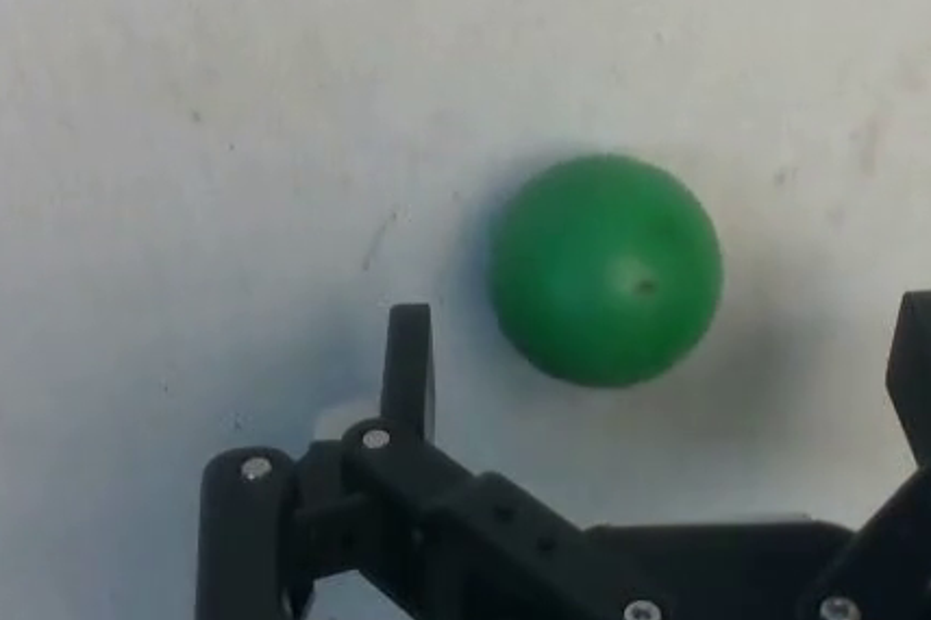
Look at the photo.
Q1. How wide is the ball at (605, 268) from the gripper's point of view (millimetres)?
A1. 43 mm.

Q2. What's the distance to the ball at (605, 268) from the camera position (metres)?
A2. 0.229 m.

